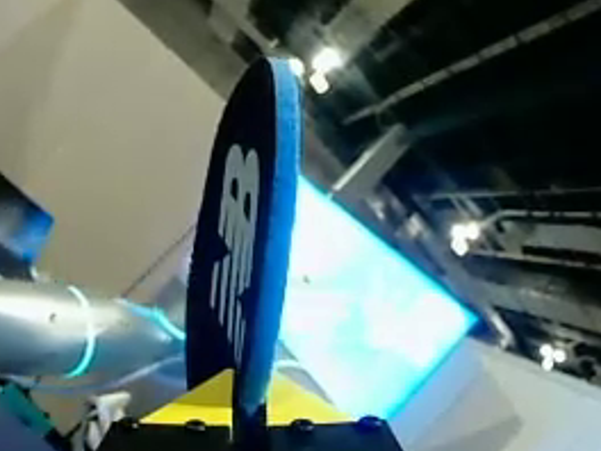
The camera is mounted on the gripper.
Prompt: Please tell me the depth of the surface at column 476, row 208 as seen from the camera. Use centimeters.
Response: It's about 637.5 cm away.

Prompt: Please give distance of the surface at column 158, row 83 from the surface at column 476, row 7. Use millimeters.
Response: About 3212 mm apart.

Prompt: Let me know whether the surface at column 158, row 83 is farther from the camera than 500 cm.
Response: no

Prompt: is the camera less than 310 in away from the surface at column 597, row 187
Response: yes

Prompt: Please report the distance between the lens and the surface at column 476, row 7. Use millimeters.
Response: I'd say 3968 mm.

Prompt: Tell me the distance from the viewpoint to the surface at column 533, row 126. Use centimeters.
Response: Roughly 460.0 cm.

